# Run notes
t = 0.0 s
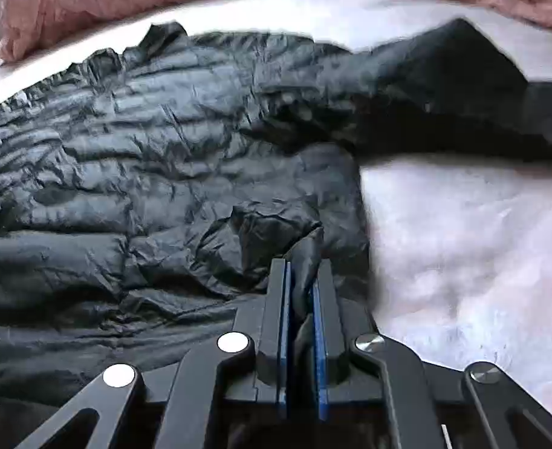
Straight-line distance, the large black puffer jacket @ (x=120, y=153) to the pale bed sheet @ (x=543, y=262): three hundred thirty millimetres.
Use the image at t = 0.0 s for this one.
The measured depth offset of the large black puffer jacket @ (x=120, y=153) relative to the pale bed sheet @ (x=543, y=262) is one hundred thirty-six millimetres.
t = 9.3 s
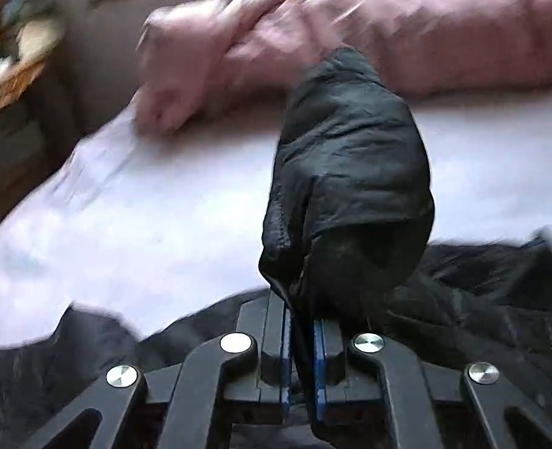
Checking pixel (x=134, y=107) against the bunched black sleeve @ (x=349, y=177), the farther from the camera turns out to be pixel (x=134, y=107).
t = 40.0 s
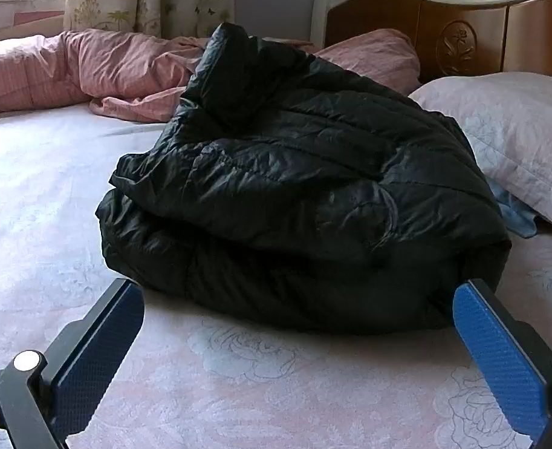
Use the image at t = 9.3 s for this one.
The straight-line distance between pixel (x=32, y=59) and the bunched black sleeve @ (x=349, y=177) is one thousand two hundred seventy-seven millimetres.
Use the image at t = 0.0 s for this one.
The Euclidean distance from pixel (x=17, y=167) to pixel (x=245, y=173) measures two hundred fifty-two millimetres.
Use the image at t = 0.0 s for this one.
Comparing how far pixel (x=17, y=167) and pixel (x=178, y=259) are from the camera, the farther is pixel (x=17, y=167).
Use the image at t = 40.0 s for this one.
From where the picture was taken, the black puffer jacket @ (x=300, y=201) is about two hundred thirteen millimetres away.
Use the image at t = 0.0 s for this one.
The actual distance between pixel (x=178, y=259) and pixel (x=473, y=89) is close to two hundred sixty-one millimetres.
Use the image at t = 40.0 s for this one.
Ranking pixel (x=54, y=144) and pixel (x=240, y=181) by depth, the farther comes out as pixel (x=54, y=144).
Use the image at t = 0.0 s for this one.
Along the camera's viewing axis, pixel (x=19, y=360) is one hundred sixty-two millimetres out.
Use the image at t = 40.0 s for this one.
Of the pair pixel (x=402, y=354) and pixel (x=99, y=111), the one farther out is pixel (x=99, y=111).
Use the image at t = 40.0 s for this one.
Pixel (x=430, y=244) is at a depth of one hundred ninety-one millimetres.
